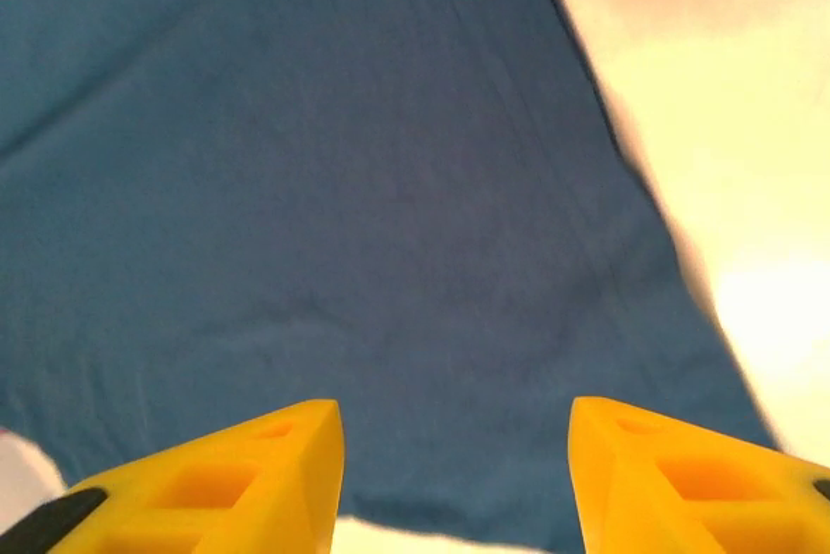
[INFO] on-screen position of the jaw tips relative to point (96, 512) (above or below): above
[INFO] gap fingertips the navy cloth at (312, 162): 0.133 meters
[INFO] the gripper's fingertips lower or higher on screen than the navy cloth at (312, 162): lower
